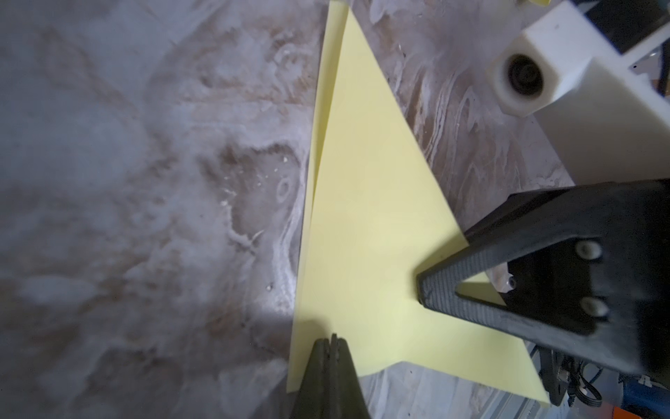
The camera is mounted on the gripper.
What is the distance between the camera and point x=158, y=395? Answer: Looks like 6.8 cm.
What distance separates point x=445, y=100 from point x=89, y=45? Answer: Straight line: 16.0 cm.
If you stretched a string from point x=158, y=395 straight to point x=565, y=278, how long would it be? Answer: Best guess: 15.6 cm.
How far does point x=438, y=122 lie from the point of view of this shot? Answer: 14.2 cm or so.
